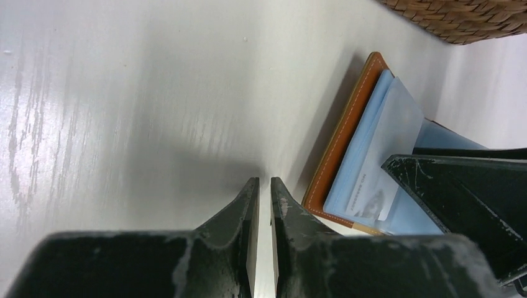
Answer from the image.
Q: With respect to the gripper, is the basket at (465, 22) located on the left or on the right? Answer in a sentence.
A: Relative to the gripper, the basket is on the right.
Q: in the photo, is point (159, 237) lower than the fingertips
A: Yes.
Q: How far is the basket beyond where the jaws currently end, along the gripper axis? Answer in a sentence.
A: Measured along the approach axis, the fingertips are short of the basket by 9.8 cm.
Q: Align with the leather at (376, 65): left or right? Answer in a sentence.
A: To center on the leather at (376, 65), the arm must translate right.
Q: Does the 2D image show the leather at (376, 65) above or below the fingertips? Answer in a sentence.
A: The leather at (376, 65) appears above the fingertips in the 2D image.
